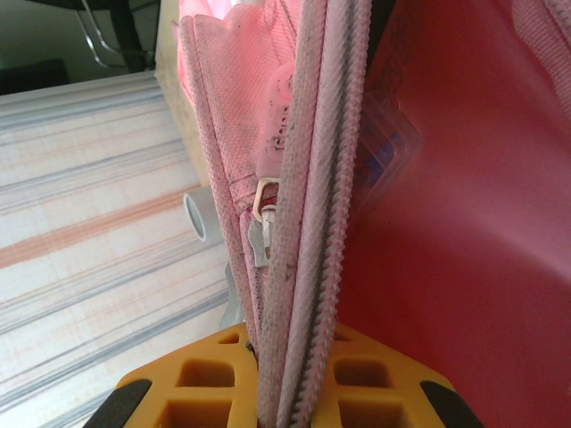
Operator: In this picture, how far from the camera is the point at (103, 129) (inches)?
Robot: 27.1 inches
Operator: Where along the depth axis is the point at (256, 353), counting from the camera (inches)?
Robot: 2.9 inches
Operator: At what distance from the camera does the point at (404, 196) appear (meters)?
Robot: 0.148 meters
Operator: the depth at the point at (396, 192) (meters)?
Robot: 0.148 meters
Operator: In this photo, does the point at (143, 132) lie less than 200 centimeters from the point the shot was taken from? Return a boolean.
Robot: true
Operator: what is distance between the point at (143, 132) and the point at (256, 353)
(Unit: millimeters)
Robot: 733 millimeters
